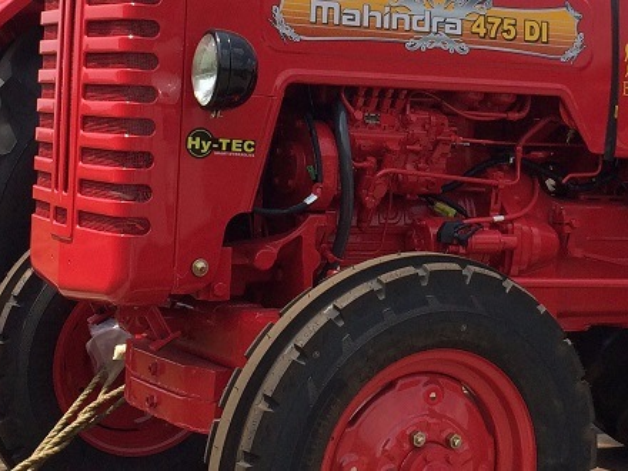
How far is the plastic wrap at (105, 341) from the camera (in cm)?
430.1
